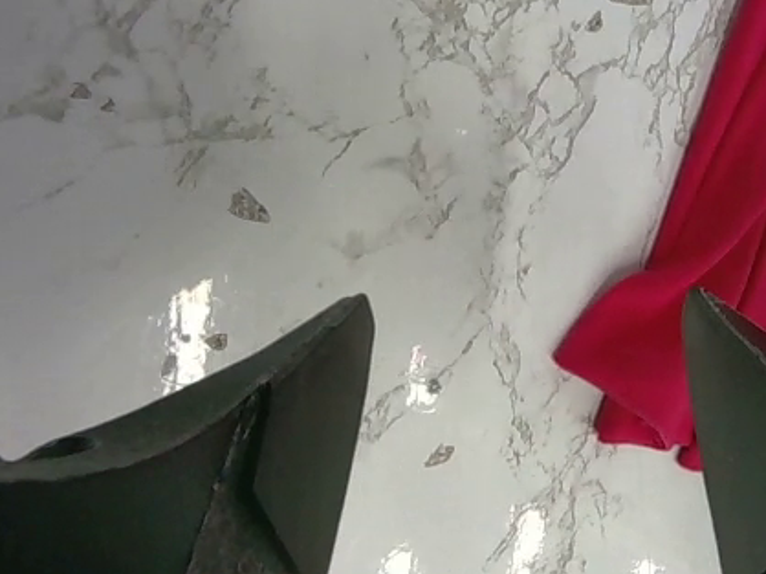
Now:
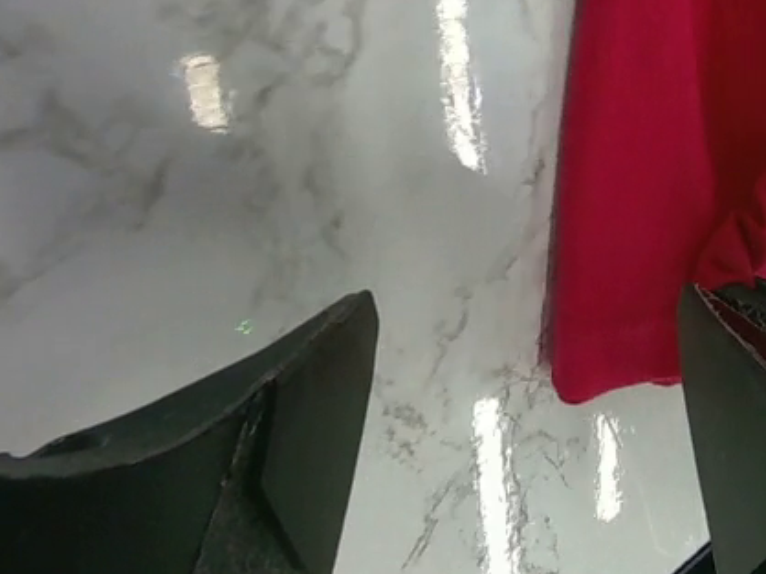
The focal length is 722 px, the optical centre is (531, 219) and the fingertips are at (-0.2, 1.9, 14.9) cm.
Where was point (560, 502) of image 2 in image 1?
[596, 549]
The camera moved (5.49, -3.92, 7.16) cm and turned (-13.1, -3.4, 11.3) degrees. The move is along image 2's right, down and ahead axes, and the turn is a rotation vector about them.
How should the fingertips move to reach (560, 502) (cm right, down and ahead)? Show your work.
Match in image 1: (596, 549)
Lens distortion: small
Corrected for the turn = (596, 549) rotated by (13.1, 3.4, -11.3) degrees = (677, 347)
Disparity in y = 347 - 502 = -155 px
Pixels from centre = 347 - 219 = 128 px
Depth = (focal length · move down - pixels from centre · move ahead) / disparity = (722 · (-3.92) - 128 · 7.16) / (-155) = (-2830.24 - 916.48) / (-155) = -3746.72 / (-155) = 24.2 cm
Right of the camera = (x - centre x) · depth / focal length = (560 - 531) · 24.2 / 722 = 1.0 cm
Down from the camera = (y - centre y) · depth / focal length = (502 - 219) · 24.2 / 722 = 9.5 cm
Offset = (right, down, depth) - fingertips = (1.0, 9.5, 24.2) - (-0.2, 1.9, 14.9) = (1.2, 7.6, 9.3) cm
Between the fingers? no
